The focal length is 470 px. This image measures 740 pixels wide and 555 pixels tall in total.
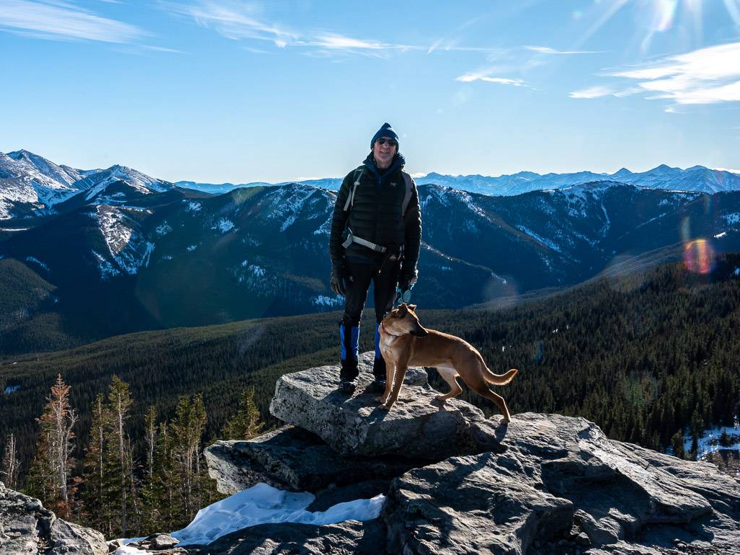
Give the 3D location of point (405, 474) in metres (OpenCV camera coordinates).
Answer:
(0.59, 3.32, 7.94)

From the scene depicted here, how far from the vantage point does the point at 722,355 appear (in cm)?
6695

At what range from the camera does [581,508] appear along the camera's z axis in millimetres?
8603

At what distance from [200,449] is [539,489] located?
69604mm

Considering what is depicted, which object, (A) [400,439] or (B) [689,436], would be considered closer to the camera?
(A) [400,439]

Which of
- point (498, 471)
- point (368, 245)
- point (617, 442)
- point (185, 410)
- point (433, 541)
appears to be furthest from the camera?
point (185, 410)

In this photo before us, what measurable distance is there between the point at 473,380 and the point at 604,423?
151ft

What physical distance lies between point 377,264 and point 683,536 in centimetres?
769

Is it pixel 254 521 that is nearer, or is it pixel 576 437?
pixel 254 521

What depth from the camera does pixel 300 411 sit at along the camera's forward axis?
11.6 meters

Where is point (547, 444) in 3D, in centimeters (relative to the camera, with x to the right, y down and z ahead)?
(380, 358, 1017)

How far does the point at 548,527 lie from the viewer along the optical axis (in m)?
7.72

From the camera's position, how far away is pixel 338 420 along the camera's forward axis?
10.5 m

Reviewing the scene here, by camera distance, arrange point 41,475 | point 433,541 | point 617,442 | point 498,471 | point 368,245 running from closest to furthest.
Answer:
point 433,541, point 498,471, point 368,245, point 617,442, point 41,475

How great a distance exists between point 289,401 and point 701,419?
47129mm

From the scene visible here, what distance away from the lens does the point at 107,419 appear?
45.8 metres

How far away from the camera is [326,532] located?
7.51m

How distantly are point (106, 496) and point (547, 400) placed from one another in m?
52.8

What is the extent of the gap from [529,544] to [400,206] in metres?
6.83

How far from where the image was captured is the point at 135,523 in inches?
1849

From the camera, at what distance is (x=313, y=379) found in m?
12.6

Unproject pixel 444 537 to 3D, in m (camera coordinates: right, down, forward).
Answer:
(1.04, 3.62, 6.58)

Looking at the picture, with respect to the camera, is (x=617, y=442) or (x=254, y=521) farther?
(x=617, y=442)
